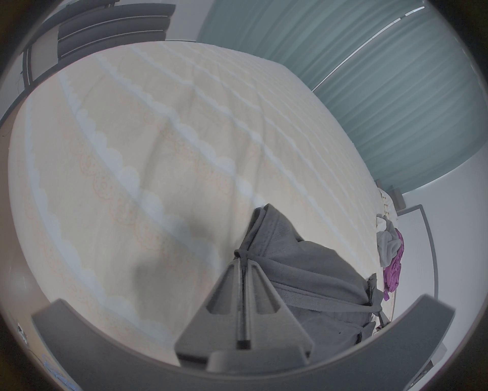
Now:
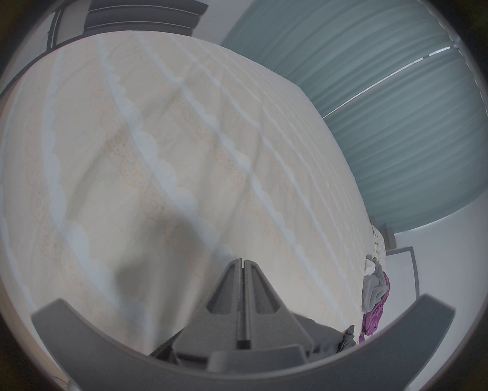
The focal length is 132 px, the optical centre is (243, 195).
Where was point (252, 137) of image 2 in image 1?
[256, 117]
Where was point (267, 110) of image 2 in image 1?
[262, 93]
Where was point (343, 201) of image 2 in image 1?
[344, 164]
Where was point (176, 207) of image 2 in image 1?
[221, 170]
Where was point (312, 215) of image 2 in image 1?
[317, 174]
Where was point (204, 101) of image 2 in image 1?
[214, 96]
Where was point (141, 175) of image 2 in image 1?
[191, 152]
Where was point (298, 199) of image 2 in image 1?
[302, 161]
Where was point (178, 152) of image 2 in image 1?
[211, 134]
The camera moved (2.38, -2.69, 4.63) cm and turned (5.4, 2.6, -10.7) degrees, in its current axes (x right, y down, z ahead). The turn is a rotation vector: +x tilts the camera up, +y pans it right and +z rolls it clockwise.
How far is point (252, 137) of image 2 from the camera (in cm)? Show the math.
In image 1: (256, 117)
Lens distortion: too large to triangulate
Depth by eye ≈ 17.2 cm
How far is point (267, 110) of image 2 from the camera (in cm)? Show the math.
In image 1: (262, 93)
Lens distortion: too large to triangulate
Depth by eye ≈ 24.2 cm
